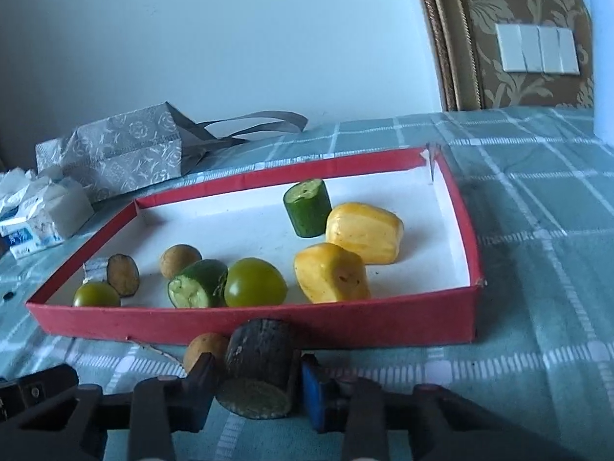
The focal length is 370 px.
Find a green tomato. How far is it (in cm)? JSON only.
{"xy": [254, 282], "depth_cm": 19.8}
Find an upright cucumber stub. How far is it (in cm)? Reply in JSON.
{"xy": [307, 207], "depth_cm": 25.2}
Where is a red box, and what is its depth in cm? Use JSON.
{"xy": [369, 322], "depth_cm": 15.3}
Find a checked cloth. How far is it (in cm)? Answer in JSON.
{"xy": [563, 355], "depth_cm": 12.1}
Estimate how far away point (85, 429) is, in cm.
6.7
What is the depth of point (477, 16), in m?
0.416
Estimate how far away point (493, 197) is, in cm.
24.4
